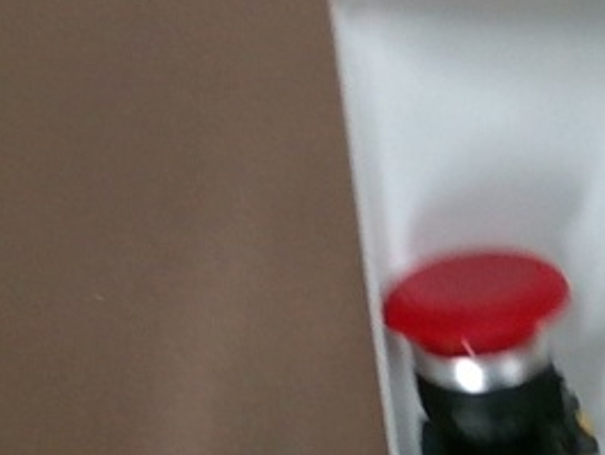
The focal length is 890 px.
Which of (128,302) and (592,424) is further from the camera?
(128,302)

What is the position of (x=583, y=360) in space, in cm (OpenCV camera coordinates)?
(6.8, 3.2, 21.0)

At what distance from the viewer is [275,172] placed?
1.131 feet

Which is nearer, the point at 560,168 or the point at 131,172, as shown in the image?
the point at 560,168

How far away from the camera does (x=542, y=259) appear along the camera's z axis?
0.631 feet

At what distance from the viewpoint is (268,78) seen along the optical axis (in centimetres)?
33.5

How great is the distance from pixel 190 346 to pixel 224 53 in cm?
11.8

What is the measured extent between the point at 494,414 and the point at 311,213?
176 mm

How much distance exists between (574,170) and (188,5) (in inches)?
7.19

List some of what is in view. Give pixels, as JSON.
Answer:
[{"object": "wall", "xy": [368, 161]}]

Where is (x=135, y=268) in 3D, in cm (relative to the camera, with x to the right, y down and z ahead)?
(-6.5, 1.6, 35.8)

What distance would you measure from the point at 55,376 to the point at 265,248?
0.335 feet

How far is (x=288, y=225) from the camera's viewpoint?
0.350 m

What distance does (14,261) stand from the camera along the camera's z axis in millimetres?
360

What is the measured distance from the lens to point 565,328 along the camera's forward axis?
206 millimetres

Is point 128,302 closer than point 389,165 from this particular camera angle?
No

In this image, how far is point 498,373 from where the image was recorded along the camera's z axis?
0.582 feet

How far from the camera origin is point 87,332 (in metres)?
0.366
